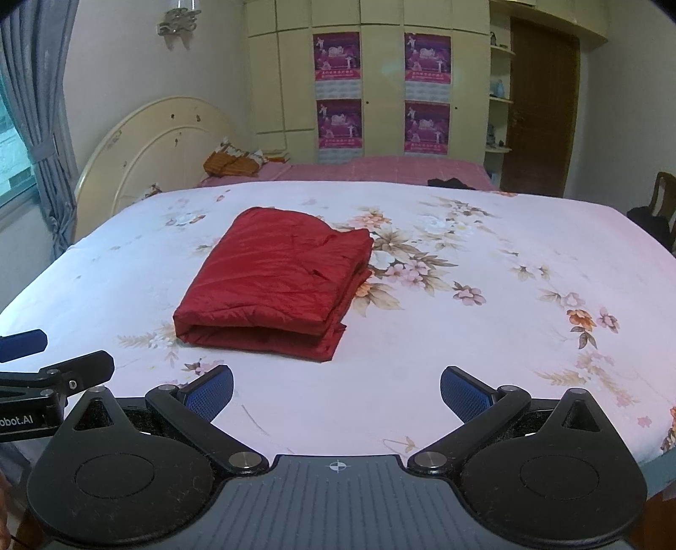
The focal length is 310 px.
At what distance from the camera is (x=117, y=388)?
0.324 meters

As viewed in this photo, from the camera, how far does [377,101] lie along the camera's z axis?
7.093ft

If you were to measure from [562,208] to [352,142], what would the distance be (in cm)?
203.0

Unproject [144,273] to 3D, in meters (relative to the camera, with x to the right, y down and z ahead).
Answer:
(-0.394, -0.046, 0.540)

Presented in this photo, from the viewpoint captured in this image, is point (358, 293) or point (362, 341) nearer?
point (362, 341)

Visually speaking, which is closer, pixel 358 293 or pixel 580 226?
pixel 358 293

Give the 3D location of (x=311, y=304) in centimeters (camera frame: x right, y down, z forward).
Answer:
(-3.4, 0.9, 36.2)

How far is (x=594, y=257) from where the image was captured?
541 mm

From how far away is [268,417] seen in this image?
30.9cm

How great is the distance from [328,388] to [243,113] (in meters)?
2.539

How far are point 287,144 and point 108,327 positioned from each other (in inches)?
97.79

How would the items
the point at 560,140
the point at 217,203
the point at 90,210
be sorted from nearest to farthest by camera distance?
the point at 217,203 → the point at 90,210 → the point at 560,140

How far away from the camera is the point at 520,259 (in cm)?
54.4

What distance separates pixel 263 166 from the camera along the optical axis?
203.0cm

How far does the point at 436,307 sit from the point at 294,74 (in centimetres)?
252.2

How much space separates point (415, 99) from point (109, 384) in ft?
8.577

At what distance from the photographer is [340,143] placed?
95.36 inches

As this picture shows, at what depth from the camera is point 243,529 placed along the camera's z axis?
4.4 centimetres

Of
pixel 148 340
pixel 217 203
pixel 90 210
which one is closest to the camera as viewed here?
pixel 148 340

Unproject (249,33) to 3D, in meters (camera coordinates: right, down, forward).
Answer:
(-0.760, -2.201, 1.851)

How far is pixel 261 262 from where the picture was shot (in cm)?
41.6

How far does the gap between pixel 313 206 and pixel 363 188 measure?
0.180 meters

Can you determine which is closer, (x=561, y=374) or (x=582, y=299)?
(x=561, y=374)
